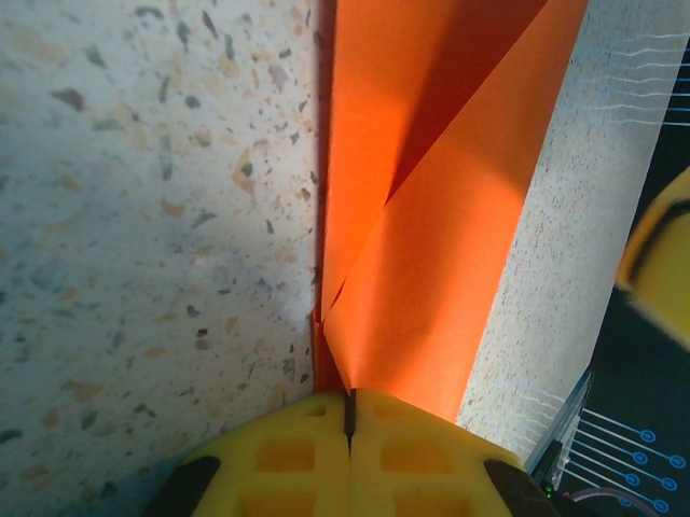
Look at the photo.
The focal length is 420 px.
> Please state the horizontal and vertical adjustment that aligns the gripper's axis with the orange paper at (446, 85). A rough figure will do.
The gripper should go 2 cm right and 6 cm up.
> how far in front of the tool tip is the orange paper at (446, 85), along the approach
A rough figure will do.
3 cm along the approach axis.
